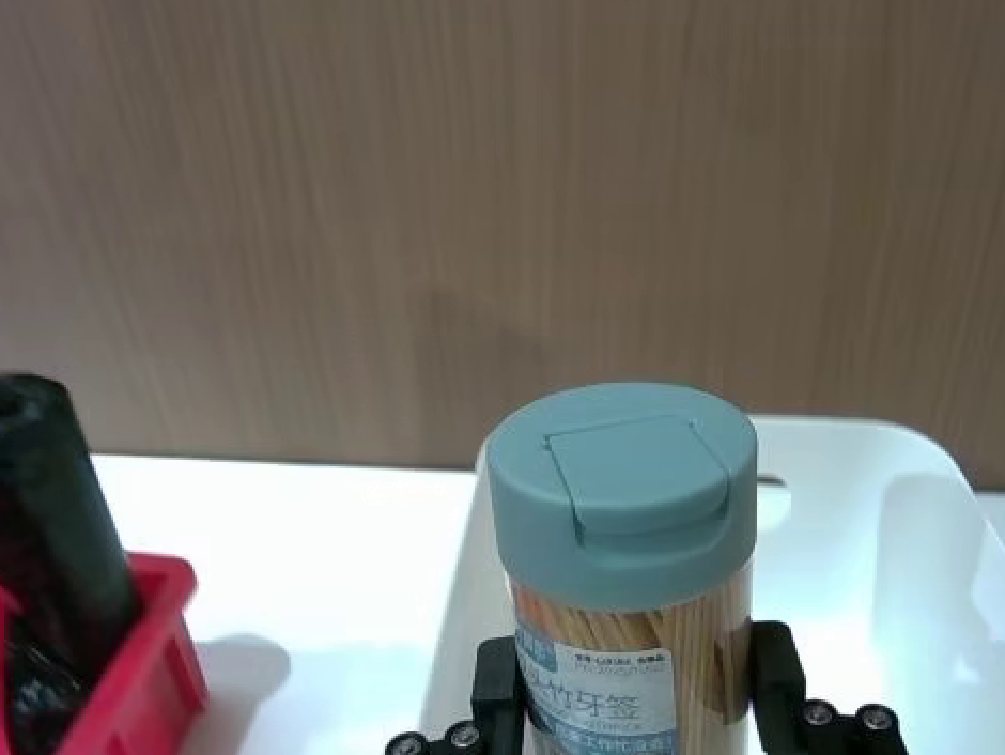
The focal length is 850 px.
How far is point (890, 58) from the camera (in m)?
0.387
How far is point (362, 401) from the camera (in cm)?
50.3
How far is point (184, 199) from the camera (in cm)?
43.8
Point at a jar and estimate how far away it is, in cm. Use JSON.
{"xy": [623, 484], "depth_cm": 12.9}
